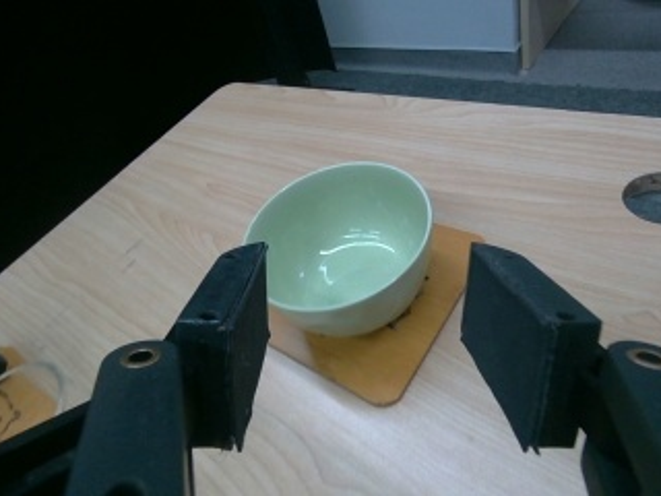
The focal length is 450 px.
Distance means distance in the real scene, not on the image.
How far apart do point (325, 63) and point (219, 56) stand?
384 mm

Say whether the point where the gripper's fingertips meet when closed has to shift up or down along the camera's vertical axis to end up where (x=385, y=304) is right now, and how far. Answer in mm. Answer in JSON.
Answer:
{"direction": "down", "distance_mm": 24}

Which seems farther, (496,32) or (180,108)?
(180,108)

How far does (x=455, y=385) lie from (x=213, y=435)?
208 mm

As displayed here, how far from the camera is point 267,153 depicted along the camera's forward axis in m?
0.484

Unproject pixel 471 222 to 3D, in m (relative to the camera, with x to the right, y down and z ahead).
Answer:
(0.105, -0.019, 0.332)

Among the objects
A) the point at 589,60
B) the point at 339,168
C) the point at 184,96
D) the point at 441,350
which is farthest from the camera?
the point at 184,96

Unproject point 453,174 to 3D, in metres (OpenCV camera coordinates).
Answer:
(0.102, -0.061, 0.371)

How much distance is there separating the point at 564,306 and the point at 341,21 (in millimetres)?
1911

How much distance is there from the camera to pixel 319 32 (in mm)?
1522

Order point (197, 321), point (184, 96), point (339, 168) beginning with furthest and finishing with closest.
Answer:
point (184, 96) → point (339, 168) → point (197, 321)

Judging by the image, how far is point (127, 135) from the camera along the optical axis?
1.441 meters

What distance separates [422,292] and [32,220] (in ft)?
4.466

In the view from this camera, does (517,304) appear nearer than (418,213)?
Yes

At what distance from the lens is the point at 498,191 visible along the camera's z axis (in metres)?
0.344

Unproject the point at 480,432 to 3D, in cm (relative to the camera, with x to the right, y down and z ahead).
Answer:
(7.9, 9.7, 23.4)

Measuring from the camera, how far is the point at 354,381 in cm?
27.2

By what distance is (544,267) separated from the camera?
288 millimetres

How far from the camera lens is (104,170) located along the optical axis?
4.643ft

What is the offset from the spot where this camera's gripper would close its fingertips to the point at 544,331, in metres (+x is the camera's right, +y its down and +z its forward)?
(0.025, 0.007, -0.043)

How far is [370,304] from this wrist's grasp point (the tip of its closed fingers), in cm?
12.7

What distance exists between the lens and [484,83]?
1.485 m

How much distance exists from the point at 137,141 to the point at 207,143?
1075 millimetres

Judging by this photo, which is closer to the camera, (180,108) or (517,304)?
(517,304)

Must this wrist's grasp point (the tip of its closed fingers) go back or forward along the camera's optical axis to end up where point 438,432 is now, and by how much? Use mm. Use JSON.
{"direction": "forward", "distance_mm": 128}

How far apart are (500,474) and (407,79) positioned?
1.635 meters

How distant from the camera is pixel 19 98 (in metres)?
1.184
